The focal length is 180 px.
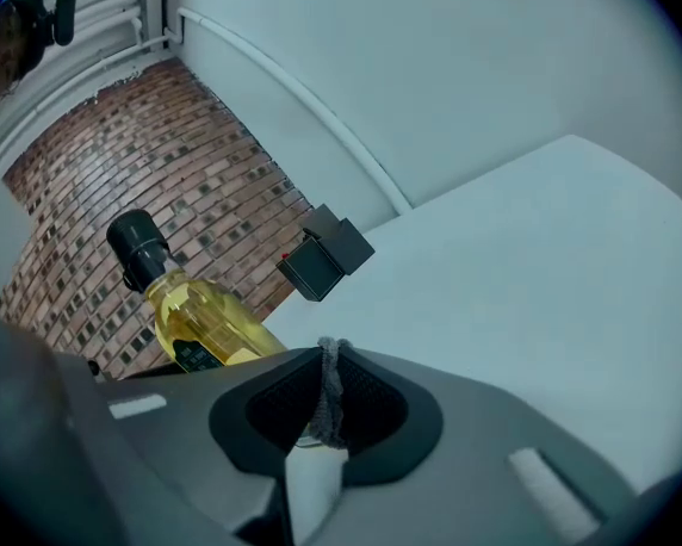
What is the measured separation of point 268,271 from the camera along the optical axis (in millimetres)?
663

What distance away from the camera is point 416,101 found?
10.56 inches

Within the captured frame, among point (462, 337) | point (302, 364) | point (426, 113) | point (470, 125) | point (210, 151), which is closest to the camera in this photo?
point (302, 364)

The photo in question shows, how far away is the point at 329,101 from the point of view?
369mm

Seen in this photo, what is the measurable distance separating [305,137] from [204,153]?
0.466 metres

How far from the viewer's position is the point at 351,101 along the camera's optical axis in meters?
0.343

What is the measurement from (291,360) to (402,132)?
48.3 centimetres

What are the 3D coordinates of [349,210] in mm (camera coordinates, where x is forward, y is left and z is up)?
(636, -34, 231)

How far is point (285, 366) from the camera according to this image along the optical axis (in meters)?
0.077

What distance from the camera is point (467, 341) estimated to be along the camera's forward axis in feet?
0.340

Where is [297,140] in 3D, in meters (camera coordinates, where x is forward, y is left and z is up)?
(0.531, 0.153, 0.472)

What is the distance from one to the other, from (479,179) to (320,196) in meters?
0.564

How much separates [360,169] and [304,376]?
536 millimetres

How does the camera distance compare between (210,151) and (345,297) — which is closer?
(345,297)

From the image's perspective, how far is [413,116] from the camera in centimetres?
29.7

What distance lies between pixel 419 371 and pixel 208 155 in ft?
3.067

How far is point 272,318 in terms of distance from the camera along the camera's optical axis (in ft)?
1.664

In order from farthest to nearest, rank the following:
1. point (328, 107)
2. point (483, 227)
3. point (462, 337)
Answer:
point (328, 107) > point (483, 227) > point (462, 337)

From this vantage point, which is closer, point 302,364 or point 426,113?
point 302,364

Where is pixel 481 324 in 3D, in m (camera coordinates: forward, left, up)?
(0.105, -0.096, -0.037)

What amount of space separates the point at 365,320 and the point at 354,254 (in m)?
0.187

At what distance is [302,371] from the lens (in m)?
0.080
